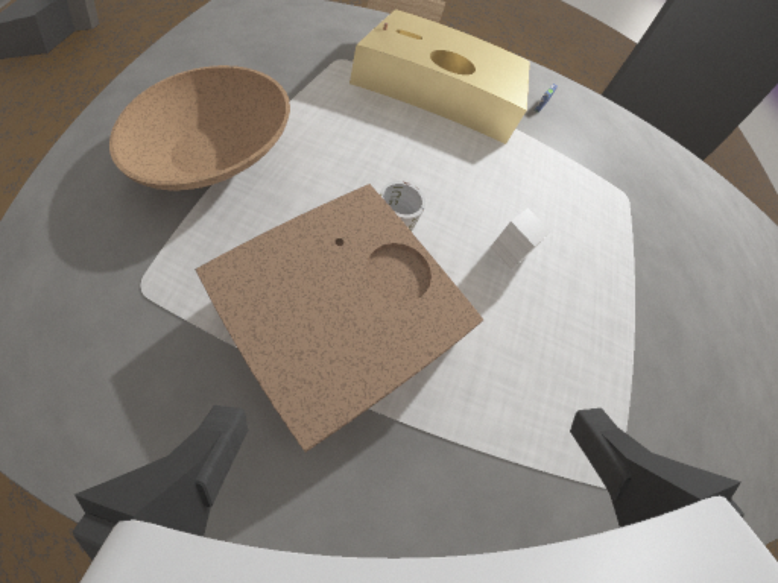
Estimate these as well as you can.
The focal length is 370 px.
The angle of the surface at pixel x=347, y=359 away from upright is 90°.
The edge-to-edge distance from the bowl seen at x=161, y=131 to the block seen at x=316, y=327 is 64 mm.
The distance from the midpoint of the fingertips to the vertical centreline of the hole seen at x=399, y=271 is 103 mm.
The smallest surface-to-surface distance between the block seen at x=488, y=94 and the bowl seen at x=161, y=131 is 101 mm.
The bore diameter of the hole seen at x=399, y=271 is 41 mm.
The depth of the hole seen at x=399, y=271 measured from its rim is 6 mm.
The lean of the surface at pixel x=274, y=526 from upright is 90°.
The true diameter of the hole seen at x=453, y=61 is 53 mm.
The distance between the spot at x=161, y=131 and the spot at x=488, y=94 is 323 mm.
